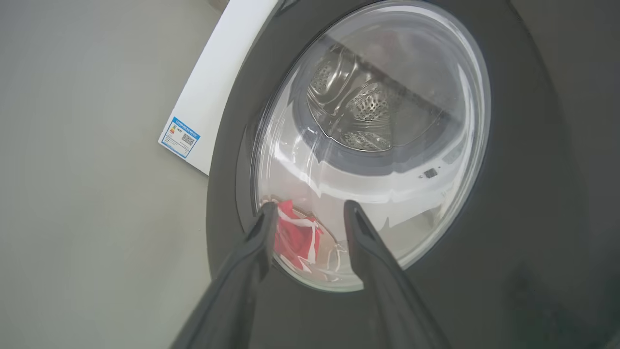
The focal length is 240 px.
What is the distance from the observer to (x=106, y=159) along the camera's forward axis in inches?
20.45

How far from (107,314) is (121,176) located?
0.919 feet

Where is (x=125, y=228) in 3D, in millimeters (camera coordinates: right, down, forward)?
(-384, 123, 483)

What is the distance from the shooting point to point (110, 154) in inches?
20.85

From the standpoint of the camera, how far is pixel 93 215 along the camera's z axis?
45.4cm

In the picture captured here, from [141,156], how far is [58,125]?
16.8 cm

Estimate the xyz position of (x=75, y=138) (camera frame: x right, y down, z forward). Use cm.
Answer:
(-50.8, -6.6, 49.5)

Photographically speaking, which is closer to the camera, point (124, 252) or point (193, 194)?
point (124, 252)

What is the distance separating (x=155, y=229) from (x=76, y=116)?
0.314 m

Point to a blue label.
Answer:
(179,137)

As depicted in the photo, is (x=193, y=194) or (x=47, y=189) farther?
(x=193, y=194)

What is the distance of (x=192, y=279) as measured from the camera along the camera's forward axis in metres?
0.527

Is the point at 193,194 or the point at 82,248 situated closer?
the point at 82,248

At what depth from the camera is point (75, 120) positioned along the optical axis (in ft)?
1.672

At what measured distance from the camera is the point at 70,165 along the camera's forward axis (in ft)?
1.533

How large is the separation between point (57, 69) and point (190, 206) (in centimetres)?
45.1

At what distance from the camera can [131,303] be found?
432 mm

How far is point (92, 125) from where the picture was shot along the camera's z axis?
531mm
